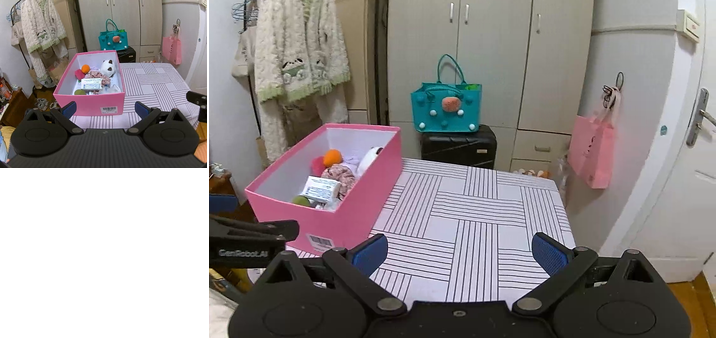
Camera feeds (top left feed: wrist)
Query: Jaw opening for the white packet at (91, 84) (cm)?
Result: 4.5
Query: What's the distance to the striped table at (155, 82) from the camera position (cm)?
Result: 40.7
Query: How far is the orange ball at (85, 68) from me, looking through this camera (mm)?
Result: 439
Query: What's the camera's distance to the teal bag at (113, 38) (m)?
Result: 0.900
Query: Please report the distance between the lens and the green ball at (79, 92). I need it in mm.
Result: 359
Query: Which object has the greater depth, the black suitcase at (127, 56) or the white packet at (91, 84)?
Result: black suitcase
